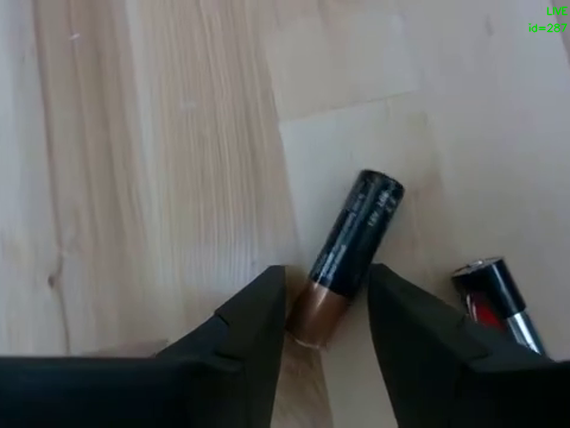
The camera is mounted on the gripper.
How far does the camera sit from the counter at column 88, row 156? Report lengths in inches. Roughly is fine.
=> about 5 in
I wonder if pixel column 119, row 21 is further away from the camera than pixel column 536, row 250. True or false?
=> true
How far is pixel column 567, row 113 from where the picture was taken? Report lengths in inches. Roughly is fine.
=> about 4 in
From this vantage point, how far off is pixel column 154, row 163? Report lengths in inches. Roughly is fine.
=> about 5 in
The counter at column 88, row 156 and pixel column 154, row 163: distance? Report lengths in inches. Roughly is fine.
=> about 1 in
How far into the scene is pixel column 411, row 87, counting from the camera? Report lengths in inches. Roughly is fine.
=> about 5 in
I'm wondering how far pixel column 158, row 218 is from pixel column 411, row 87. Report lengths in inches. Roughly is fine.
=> about 3 in
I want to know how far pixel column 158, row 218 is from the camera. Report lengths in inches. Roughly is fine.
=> about 5 in
